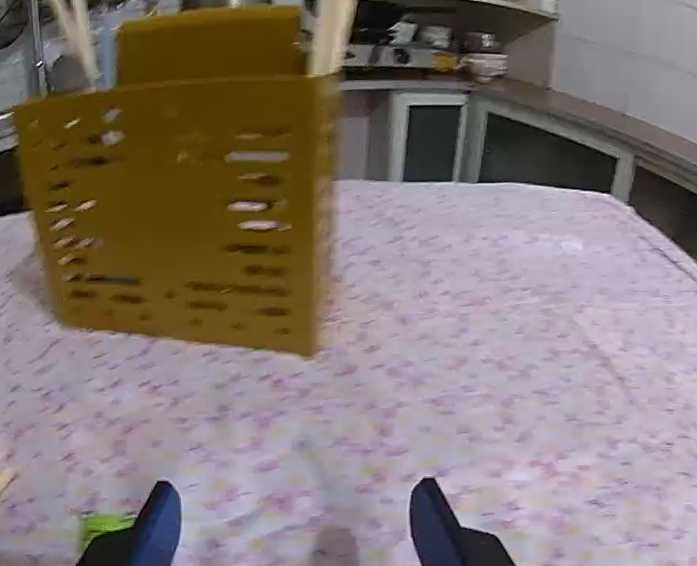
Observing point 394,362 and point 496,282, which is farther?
point 496,282

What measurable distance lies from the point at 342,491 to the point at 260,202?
0.121 metres

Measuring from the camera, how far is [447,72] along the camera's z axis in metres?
1.485

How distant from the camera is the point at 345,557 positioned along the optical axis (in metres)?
0.142

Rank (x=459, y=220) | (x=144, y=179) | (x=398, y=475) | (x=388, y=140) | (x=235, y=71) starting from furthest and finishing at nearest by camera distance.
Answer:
(x=388, y=140) > (x=459, y=220) > (x=235, y=71) > (x=144, y=179) > (x=398, y=475)

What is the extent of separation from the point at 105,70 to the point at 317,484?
0.831ft

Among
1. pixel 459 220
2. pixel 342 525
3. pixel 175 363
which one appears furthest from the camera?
pixel 459 220

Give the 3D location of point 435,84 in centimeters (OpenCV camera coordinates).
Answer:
(25.7, -57.4, 131.5)

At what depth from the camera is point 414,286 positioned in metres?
0.296

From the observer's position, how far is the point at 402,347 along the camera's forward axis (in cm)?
24.3

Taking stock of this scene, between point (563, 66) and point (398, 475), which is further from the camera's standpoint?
point (563, 66)

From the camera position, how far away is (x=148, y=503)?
97 mm

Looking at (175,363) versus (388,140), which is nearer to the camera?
(175,363)

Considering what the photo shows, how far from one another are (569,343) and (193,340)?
20.5 centimetres

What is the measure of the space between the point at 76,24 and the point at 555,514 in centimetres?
34.7

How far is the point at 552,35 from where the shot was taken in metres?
1.640

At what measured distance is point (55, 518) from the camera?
0.141 m

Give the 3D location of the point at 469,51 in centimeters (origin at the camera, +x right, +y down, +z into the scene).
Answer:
(50.1, -94.4, 178.1)

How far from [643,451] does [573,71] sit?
1.870 metres

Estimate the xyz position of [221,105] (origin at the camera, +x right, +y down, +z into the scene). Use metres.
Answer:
(-0.049, -0.073, 0.184)

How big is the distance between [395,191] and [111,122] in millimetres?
287

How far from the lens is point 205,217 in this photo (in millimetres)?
208

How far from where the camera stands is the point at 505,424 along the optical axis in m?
0.200
